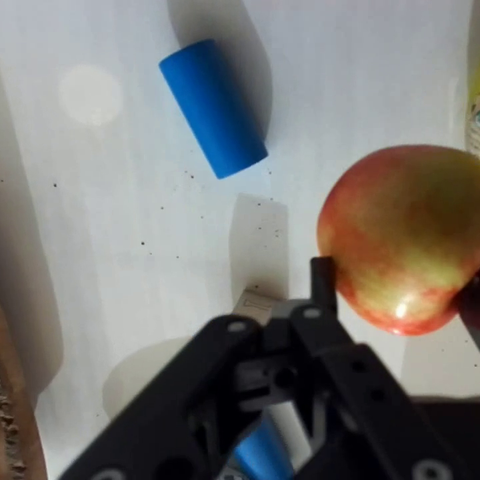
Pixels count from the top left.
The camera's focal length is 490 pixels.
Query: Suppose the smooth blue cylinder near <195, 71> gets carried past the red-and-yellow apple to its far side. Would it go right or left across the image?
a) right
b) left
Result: a) right
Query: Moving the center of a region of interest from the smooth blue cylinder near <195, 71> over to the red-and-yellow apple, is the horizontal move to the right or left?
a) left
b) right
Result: b) right
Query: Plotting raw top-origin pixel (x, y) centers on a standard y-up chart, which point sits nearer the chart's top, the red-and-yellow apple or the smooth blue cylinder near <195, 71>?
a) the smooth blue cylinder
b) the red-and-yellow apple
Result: b) the red-and-yellow apple
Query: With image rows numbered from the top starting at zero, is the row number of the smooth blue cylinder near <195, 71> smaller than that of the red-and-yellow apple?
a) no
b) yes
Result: b) yes
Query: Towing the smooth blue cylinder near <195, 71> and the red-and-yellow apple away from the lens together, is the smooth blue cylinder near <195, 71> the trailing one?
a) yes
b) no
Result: b) no
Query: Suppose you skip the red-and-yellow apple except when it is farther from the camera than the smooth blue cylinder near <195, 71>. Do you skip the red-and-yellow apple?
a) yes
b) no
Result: a) yes
